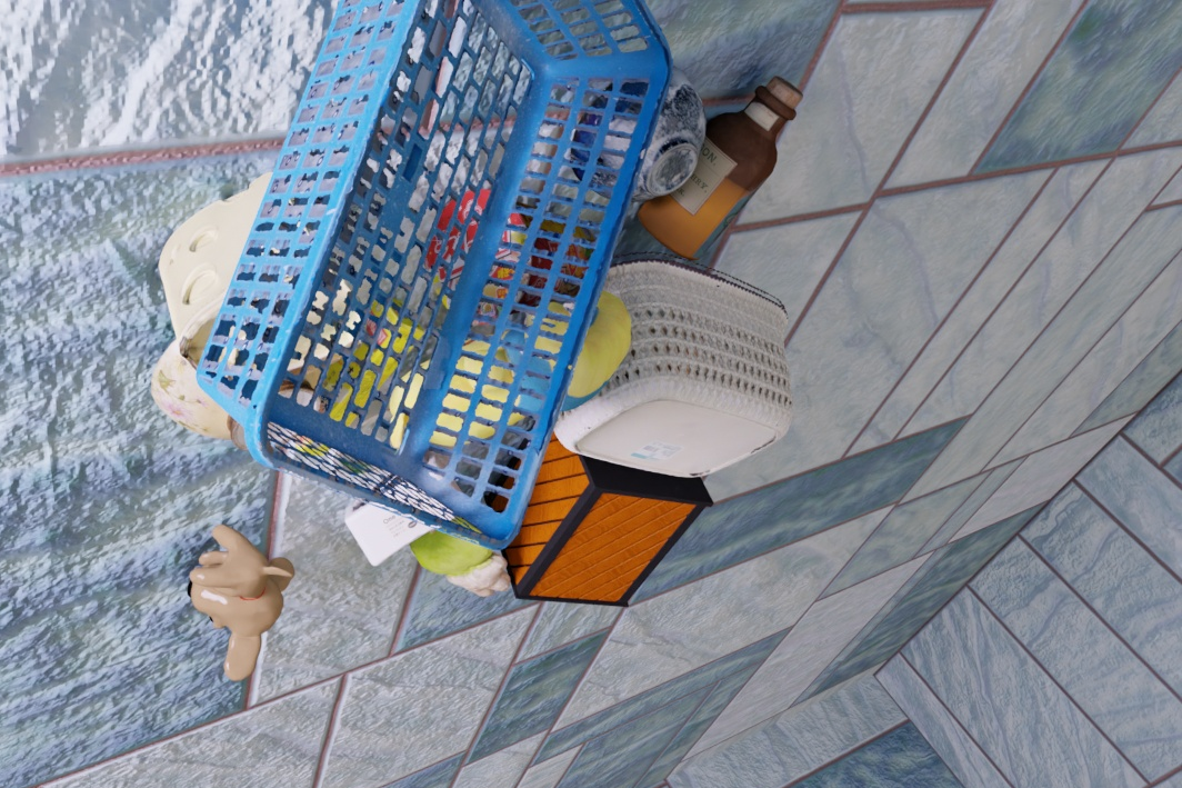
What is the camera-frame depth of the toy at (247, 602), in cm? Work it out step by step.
Opposite edges: (286, 558), (228, 678)
Physical span across the view ≈ 12.3 cm
Apparent span = √((286 − 228)² + (678 − 558)²) = 133 px
Focal length ≈ 1020 px
Distance from the camera = focal length × physical span ÷ apparent span = 1020 × 12.3 ÷ 133 = 94.3 cm
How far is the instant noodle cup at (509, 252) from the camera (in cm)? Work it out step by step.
Opposite edges: (436, 225), (580, 284)
Physical span across the view ≈ 12.1 cm
Apparent span = √((580 − 436)² + (284 − 225)²) = 156 px
Distance from the camera = focal length × physical span ÷ apparent span = 1020 × 12.1 ÷ 156 = 79.1 cm
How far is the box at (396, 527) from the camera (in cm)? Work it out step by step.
Opposite edges: (368, 561), (451, 510)
Physical span across the view ≈ 9.3 cm
Apparent span = √((451 − 368)² + (561 − 510)²) = 97 px
Distance from the camera = focal length × physical span ÷ apparent span = 1020 × 9.3 ÷ 97 = 97.8 cm
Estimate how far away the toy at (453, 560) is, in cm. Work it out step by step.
Opposite edges: (409, 543), (510, 582)
Physical span across the view ≈ 10.9 cm
Apparent span = √((510 − 409)² + (582 − 543)²) = 108 px
Distance from the camera = focal length × physical span ÷ apparent span = 1020 × 10.9 ÷ 108 = 102.9 cm
